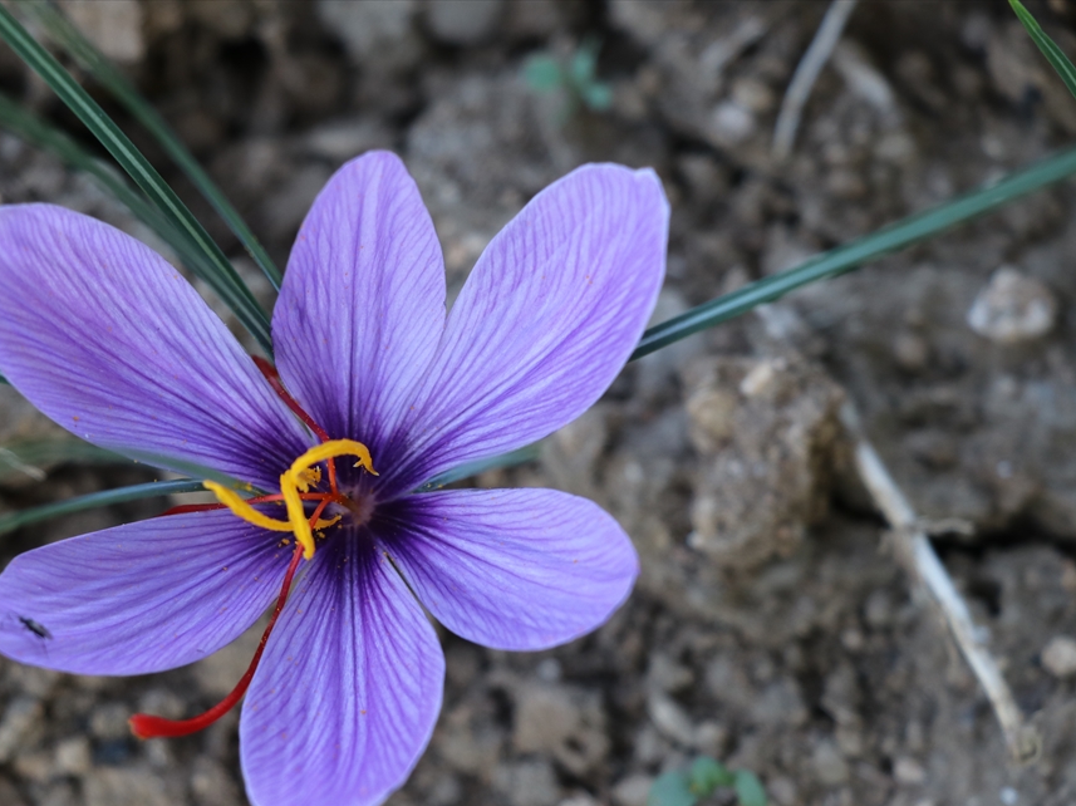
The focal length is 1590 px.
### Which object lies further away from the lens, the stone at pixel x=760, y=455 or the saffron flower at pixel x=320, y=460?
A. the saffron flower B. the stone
B

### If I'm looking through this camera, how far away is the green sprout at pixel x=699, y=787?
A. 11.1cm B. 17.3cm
B

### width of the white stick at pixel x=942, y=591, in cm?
0.3cm.

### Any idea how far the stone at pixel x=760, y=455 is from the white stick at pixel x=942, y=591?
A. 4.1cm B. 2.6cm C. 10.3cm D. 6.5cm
B

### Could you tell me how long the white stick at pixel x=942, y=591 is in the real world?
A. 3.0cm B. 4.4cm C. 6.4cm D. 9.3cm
B

